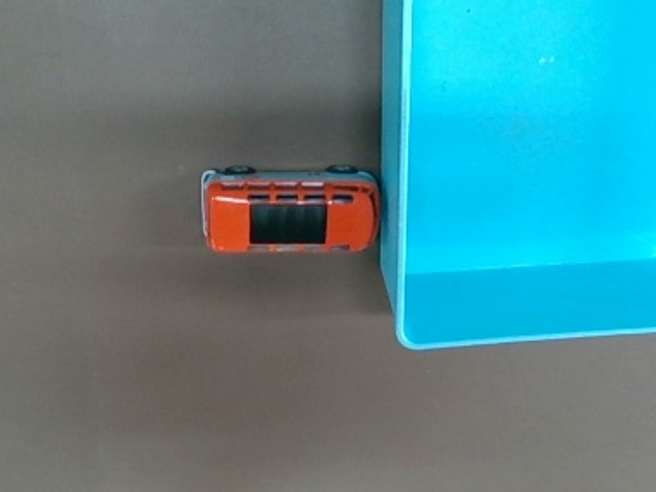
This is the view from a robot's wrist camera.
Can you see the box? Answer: yep
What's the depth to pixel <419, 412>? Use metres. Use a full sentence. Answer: From the viewpoint of this photo, pixel <419, 412> is 0.561 m away.
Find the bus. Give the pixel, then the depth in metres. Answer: <288, 210>, 0.436 m
